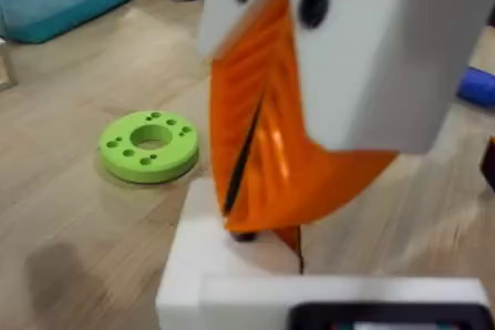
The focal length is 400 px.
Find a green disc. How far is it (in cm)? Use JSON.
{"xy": [150, 140], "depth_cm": 40.6}
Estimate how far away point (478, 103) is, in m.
0.571
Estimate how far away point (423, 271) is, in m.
0.342
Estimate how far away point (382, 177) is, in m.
0.427
